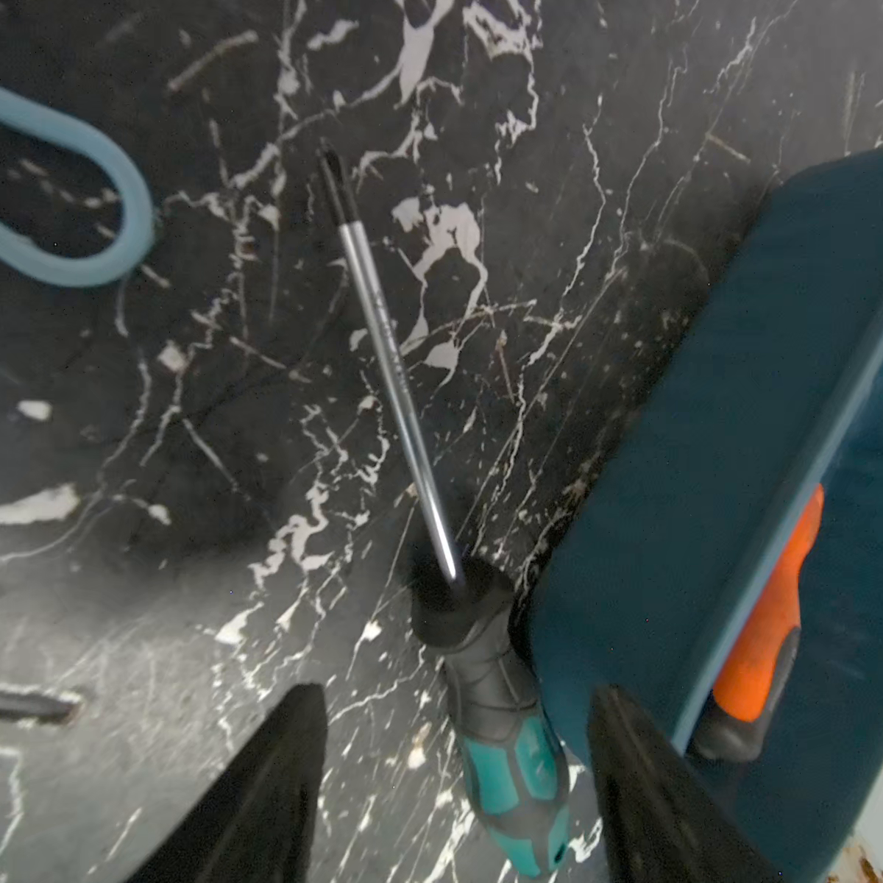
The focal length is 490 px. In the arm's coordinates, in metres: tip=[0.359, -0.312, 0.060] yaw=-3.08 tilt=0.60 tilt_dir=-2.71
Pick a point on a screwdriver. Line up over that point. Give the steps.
Screwdriver: at (513, 759)
Going straight down, the gripper lands at: (368, 589)
Offset right in the picture ≈ 0.028 m
Offset up in the picture ≈ -0.044 m
Picture right, in the arm's axes = (cos(yaw), sin(yaw)) = (cos(-3.08), sin(-3.08)) = (-0.998, -0.062)
Picture up, in the arm's axes = (-sin(yaw), cos(yaw)) = (0.062, -0.998)
Move = offset right * picture right + offset up * picture up = 0.028 * (-0.998, -0.062) + (-0.044) * (0.062, -0.998) = (-0.031, 0.042) m
Goal = tip + move = (0.359, -0.312) + (-0.031, 0.042) = (0.328, -0.270) m
Length of the move = sqrt((-0.031)^2 + 0.042^2) = 0.052 m
Already lined up (within 0.02 m)? 0.052 >= 0.02, so no
